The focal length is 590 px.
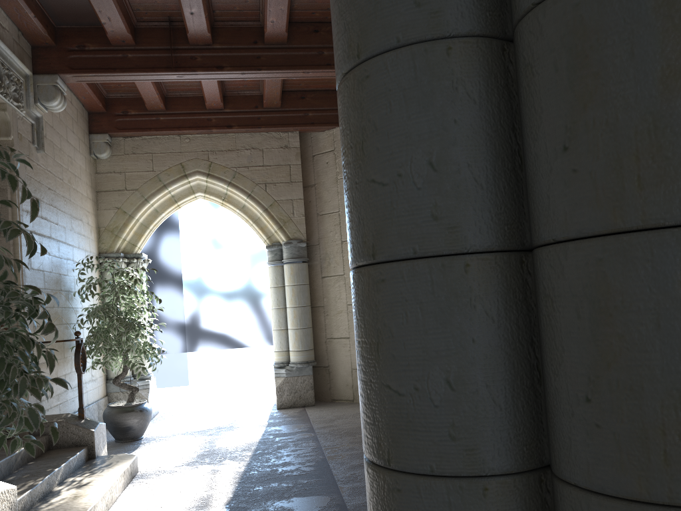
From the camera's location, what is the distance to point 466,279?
617 mm

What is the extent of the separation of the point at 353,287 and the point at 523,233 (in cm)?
21

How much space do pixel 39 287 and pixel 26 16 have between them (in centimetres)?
187

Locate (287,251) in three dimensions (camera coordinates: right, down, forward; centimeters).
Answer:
(-56, -34, 627)

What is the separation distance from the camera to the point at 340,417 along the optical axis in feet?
17.9

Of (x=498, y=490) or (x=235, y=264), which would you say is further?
(x=235, y=264)

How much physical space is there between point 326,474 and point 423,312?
10.5 feet

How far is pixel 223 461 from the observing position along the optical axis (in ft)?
13.5

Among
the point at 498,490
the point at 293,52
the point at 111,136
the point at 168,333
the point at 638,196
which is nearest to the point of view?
the point at 638,196

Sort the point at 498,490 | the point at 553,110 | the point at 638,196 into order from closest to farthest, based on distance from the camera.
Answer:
the point at 638,196, the point at 553,110, the point at 498,490

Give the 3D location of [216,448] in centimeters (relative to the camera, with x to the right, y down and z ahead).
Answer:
(-96, 127, 455)

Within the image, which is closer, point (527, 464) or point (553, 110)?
point (553, 110)

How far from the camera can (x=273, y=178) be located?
20.6 feet

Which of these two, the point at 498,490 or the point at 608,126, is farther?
the point at 498,490

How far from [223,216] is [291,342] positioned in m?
2.60

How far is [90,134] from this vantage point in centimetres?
591

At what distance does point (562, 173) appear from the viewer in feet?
1.81

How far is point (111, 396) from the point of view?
233 inches

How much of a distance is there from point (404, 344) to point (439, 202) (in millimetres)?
157

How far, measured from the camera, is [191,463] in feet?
13.5

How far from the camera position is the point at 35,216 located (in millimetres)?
1860

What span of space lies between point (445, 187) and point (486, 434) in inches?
10.2

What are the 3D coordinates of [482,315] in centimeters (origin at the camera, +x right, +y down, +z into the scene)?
(15, 3, 61)
